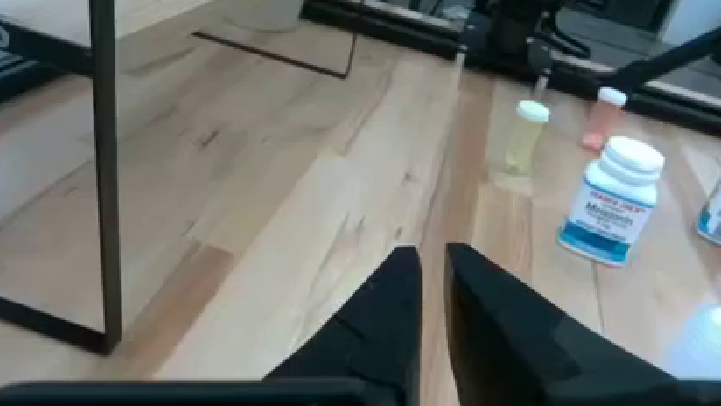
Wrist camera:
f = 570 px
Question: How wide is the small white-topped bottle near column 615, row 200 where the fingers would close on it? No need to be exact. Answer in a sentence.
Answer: Width-wise, the small white-topped bottle near column 615, row 200 comes in at 0.05 m.

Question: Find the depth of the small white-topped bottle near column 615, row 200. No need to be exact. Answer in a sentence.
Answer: The photo places the small white-topped bottle near column 615, row 200 at a depth of 0.39 m.

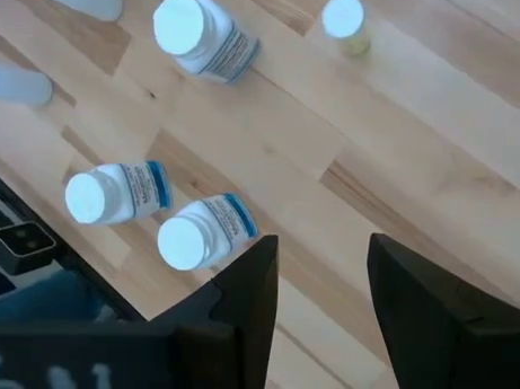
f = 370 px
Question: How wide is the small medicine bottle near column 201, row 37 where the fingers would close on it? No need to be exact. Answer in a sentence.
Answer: Width-wise, the small medicine bottle near column 201, row 37 comes in at 0.05 m.

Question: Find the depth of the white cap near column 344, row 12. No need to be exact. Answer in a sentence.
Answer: The photo places the white cap near column 344, row 12 at a depth of 0.23 m.

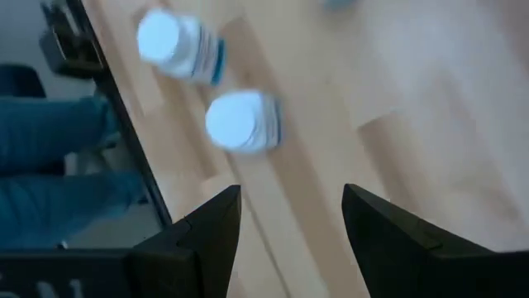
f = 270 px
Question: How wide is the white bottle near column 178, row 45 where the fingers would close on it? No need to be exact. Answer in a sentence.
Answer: Width-wise, the white bottle near column 178, row 45 comes in at 0.05 m.

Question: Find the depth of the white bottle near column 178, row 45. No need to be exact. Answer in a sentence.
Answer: The photo places the white bottle near column 178, row 45 at a depth of 0.21 m.

